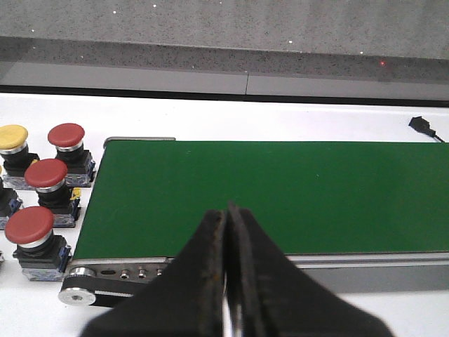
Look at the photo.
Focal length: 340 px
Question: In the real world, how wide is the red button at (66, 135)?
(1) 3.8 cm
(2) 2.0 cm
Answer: 1

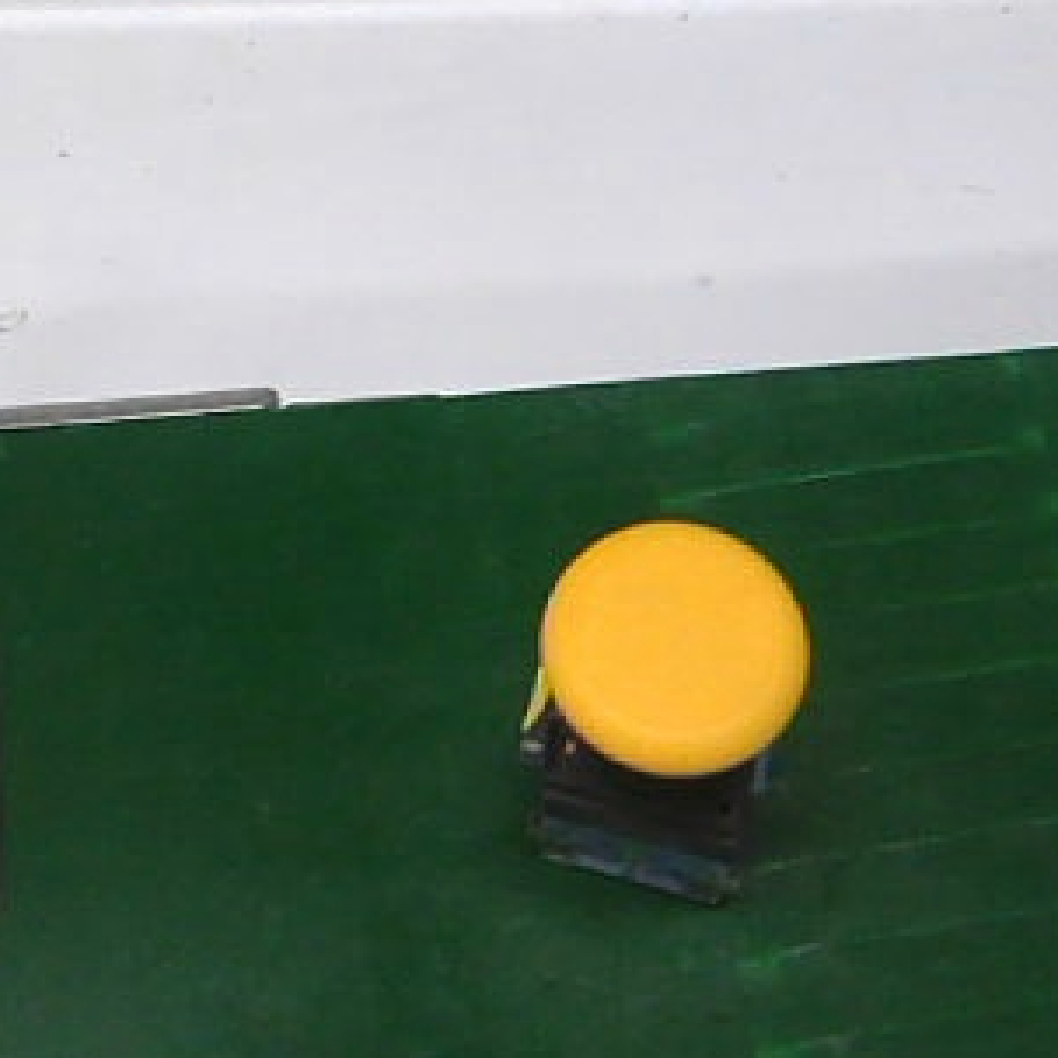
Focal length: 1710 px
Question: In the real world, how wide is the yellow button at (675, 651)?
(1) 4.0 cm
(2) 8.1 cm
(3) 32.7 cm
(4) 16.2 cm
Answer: 1

